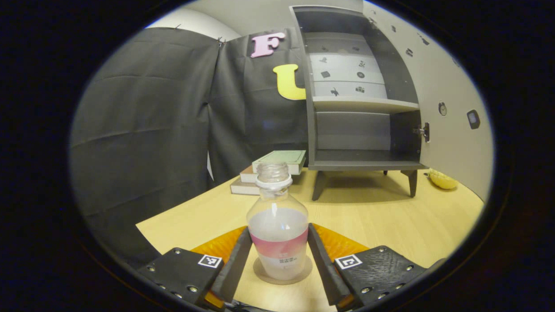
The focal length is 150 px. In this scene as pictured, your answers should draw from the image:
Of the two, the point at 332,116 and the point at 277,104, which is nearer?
the point at 332,116

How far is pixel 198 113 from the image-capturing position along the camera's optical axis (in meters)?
0.918

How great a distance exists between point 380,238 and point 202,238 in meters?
0.420

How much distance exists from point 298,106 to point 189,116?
30.00 inches

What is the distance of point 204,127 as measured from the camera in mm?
978

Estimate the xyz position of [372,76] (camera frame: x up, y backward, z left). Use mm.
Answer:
(466, -501, -484)

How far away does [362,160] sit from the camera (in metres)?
0.391

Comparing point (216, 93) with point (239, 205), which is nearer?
point (239, 205)

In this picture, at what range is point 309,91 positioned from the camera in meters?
0.359

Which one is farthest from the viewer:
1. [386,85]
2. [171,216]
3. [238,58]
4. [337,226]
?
[238,58]

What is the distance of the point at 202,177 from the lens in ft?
3.143

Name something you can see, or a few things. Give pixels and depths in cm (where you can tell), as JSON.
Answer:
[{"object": "round brown coaster", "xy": [303, 274]}, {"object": "grey cabinet", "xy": [352, 164], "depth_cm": 35.4}, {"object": "clear capless bottle", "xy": [277, 235]}]

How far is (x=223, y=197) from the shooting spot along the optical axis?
20.06 inches

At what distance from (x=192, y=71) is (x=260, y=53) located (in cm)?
56.4

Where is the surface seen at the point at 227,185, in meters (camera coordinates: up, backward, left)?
(-0.160, -0.632, 0.237)

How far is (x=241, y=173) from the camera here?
55.3 cm

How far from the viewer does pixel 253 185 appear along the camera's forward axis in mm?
530

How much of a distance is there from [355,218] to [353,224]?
0.031 m
